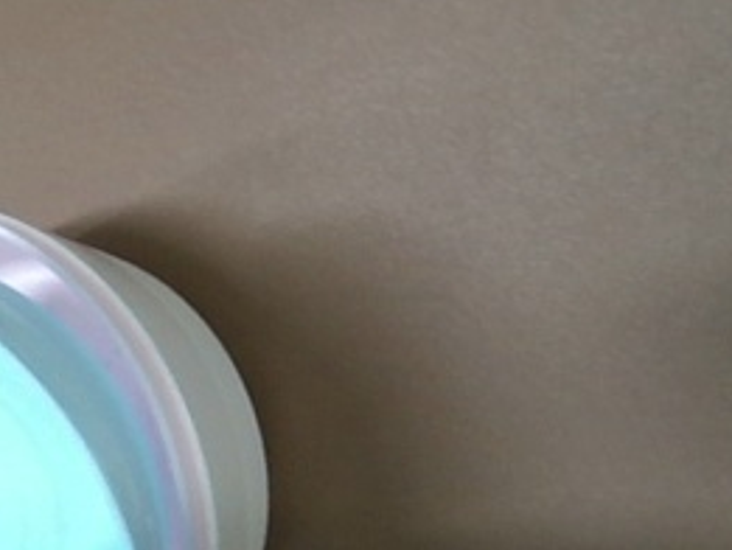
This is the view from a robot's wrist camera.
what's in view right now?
Part of a round, pale, shiny-rimmed object with a bright aqua middle, against a plain brownish-grey surface.
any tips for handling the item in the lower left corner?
Bring it fully into view before gripping
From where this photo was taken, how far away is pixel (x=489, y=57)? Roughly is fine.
The depth is 21 cm.
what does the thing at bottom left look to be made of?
Possibly smooth, glossy plastic
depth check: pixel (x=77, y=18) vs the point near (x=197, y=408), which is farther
Pixel (x=77, y=18) is farther.
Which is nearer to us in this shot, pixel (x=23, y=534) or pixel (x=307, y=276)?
Pixel (x=23, y=534).
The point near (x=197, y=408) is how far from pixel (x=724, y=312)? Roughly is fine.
It's about 9 cm.
